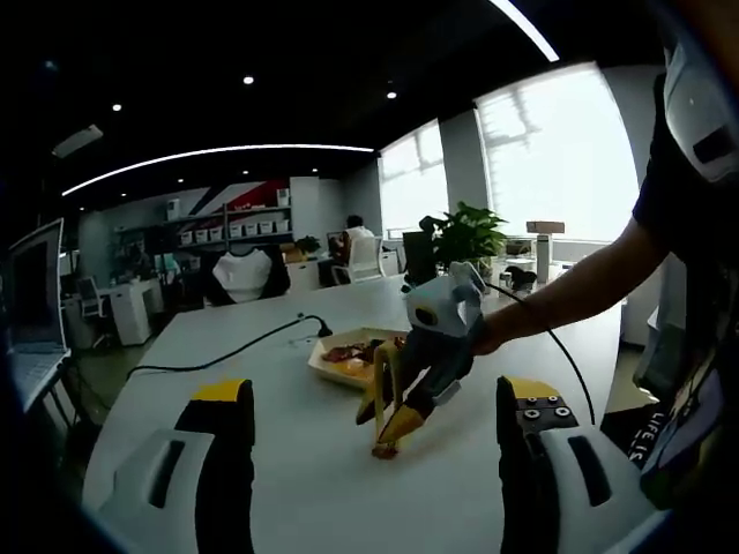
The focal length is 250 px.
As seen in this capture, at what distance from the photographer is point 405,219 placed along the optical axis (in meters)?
3.798

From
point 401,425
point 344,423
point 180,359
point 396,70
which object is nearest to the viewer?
point 401,425

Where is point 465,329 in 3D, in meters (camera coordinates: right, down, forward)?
(0.087, 0.054, 0.223)

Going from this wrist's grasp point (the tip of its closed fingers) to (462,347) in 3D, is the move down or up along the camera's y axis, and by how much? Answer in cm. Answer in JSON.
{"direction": "down", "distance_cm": 2.5}

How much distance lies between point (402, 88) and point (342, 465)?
3.416m

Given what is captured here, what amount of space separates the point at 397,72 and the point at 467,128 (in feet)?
3.504

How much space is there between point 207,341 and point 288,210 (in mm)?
4690

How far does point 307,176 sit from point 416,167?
2773 mm

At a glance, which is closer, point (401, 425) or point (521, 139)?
point (401, 425)

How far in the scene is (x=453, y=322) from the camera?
0.222 m

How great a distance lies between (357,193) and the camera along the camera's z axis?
193.02 inches

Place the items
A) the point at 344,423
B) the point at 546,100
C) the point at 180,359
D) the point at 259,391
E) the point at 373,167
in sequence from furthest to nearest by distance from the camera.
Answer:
the point at 373,167, the point at 546,100, the point at 180,359, the point at 259,391, the point at 344,423

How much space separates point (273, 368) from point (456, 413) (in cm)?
34.8

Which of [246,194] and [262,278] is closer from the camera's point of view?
[262,278]

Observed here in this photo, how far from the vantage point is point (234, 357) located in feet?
1.529

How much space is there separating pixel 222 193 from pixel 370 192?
3.208 meters

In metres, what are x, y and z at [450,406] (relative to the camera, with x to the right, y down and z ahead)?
(0.104, 0.186, 0.294)

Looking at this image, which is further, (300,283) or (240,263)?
(300,283)

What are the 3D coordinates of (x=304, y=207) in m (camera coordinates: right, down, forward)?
(-1.550, -1.439, 4.882)

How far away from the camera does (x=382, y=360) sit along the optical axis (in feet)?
0.690

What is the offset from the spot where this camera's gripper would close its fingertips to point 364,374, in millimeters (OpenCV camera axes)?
(-18, 111, 244)

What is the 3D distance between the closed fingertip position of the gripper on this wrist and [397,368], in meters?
0.091

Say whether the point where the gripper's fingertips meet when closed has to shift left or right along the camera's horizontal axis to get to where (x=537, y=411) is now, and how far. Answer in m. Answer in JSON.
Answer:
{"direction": "right", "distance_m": 0.059}

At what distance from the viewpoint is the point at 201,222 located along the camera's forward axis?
402.4 centimetres

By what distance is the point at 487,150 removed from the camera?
7.440 ft

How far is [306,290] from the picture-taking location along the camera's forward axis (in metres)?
2.889

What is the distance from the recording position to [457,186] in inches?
107.12
